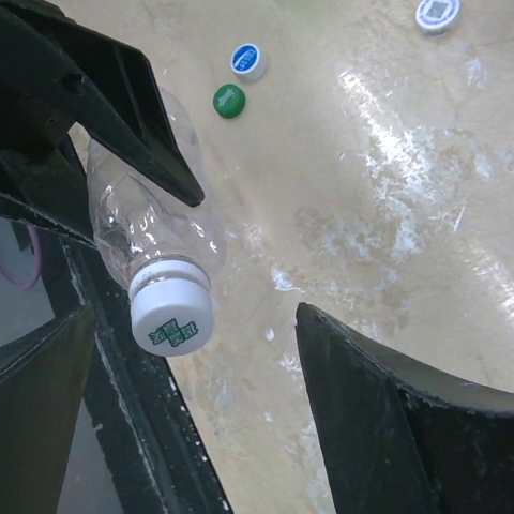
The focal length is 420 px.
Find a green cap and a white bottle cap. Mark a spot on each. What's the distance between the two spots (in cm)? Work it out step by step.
Green cap: at (229, 96), depth ≈ 38.9 cm
White bottle cap: at (248, 61), depth ≈ 38.1 cm
Offset in the image plane ≈ 3.4 cm
Depth offset = 38.9 - 38.1 = 0.8 cm
Total distance = sqrt(offset in the image plane^2 + depth offset^2) = sqrt(3.4^2 + 0.8^2) = 3.5 cm
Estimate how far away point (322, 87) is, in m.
0.36
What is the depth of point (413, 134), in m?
0.32
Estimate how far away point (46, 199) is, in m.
0.20
